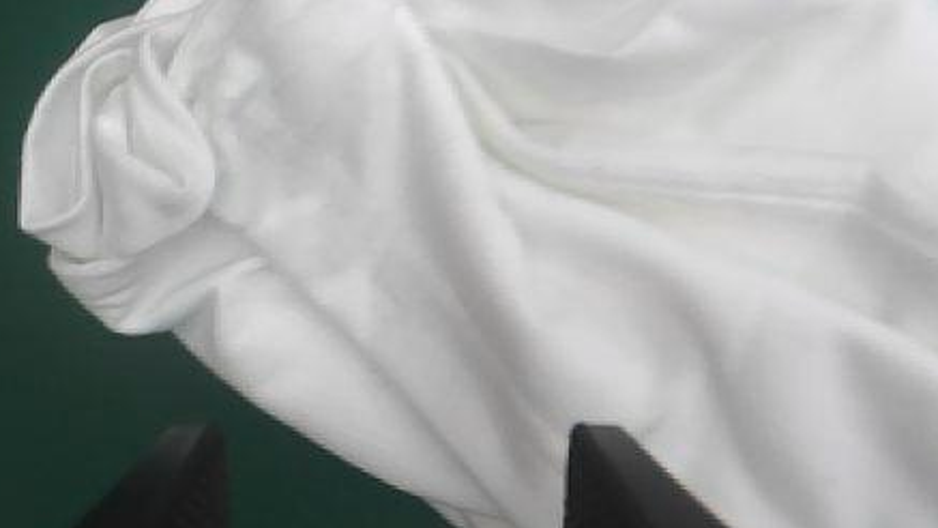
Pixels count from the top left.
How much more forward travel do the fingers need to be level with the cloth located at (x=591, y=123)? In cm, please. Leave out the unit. 10.2
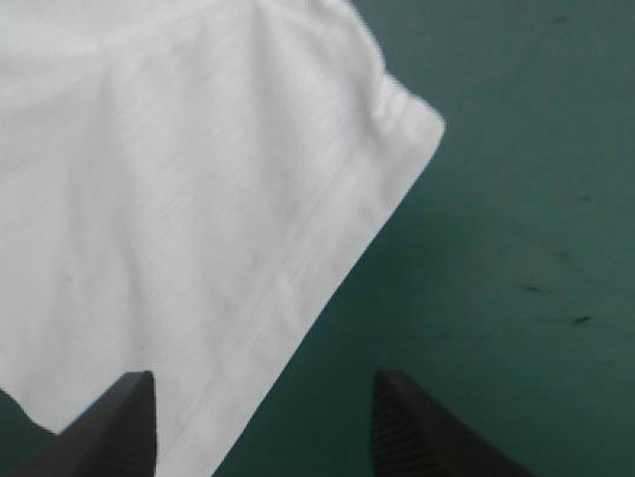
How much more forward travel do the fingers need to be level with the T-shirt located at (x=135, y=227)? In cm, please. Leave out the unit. 10.3
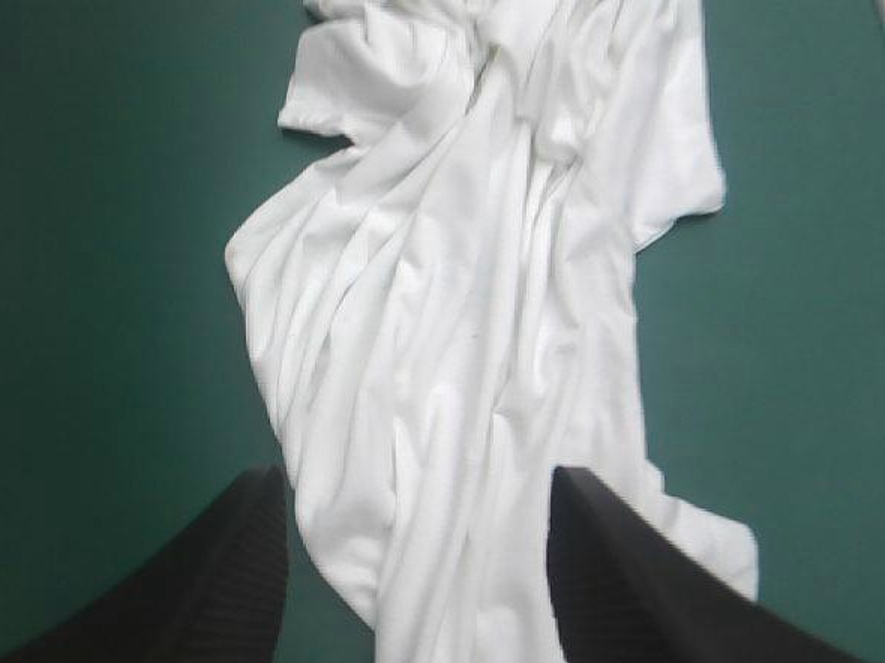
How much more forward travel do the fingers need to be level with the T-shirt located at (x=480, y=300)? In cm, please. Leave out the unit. 27.3
